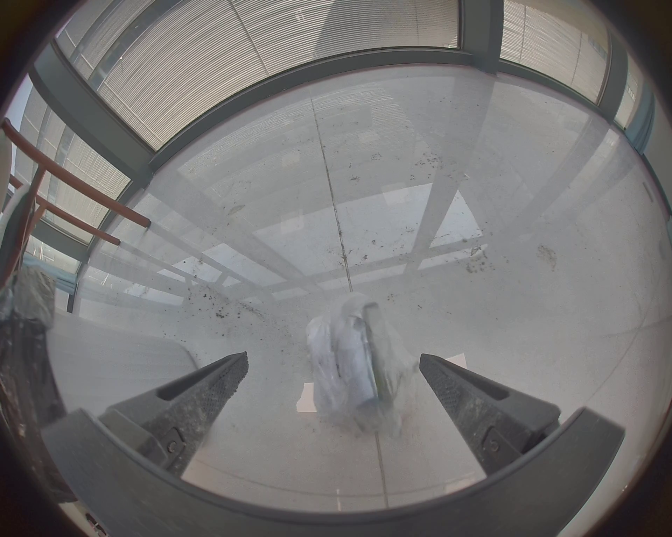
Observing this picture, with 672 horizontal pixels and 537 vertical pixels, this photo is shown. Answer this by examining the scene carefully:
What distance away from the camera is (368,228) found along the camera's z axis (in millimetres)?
202

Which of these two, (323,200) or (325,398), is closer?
(325,398)

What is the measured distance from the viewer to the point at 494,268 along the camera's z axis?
0.151 meters

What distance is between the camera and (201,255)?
0.849ft

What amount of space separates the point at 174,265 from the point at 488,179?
532mm

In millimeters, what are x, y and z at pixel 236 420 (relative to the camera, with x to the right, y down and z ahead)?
(-119, 183, 160)

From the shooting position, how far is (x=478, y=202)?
17.8 cm

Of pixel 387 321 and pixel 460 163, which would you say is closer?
pixel 387 321

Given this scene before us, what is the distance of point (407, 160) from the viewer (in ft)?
0.728

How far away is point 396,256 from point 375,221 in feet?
0.163

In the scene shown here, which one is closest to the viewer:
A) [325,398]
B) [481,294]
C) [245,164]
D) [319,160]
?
[325,398]

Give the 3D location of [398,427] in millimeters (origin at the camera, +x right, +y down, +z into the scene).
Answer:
(58, 146, 127)

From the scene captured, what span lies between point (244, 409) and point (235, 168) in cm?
42.3

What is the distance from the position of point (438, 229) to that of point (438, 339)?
4.54 inches

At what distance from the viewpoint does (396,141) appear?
24.1 centimetres

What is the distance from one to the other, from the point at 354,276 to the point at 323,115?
1.179ft

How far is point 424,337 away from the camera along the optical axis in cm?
15.1

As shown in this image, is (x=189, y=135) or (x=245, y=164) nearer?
(x=245, y=164)

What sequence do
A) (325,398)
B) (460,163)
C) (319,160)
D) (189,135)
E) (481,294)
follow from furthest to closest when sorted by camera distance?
(189,135), (319,160), (460,163), (481,294), (325,398)

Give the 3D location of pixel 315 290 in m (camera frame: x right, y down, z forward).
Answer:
(-0.021, 0.023, 0.192)

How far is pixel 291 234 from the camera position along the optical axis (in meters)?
0.225

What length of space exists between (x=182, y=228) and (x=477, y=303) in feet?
1.641

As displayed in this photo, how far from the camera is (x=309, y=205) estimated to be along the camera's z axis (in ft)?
0.768
